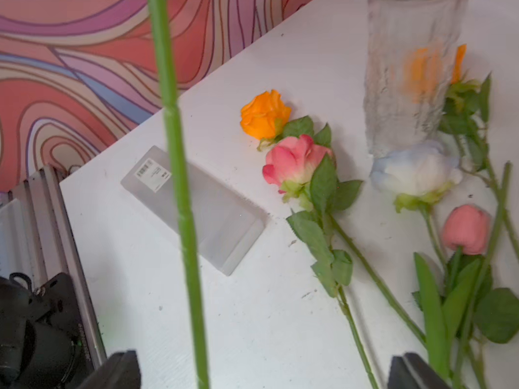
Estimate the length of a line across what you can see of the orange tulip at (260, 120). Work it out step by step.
True size ≈ 6.0 cm
Opposite edges: (247, 132), (282, 102)
Size in pixels = √((282 - 247)² + (132 - 102)²) = 46 px
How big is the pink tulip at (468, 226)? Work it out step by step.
True size ≈ 3.9 cm
Opposite edges: (460, 246), (477, 207)
Size in pixels = √((477 - 460)² + (246 - 207)²) = 43 px
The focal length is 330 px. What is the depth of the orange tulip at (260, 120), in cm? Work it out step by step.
Distance from the camera = focal length × true size / size in pixels = 330 × 6.0 / 46 = 43.0 cm
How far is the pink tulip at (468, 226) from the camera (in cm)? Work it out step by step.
Distance from the camera = focal length × true size / size in pixels = 330 × 3.9 / 43 = 29.9 cm
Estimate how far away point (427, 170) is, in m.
0.319
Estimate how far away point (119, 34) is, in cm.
51.0
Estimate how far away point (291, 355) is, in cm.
32.2
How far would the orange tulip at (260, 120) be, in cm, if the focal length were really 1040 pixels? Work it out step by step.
Distance from the camera = focal length × true size / size in pixels = 1040 × 6.0 / 46 = 135.7 cm
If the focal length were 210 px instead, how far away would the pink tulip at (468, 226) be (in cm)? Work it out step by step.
Distance from the camera = focal length × true size / size in pixels = 210 × 3.9 / 43 = 19.0 cm
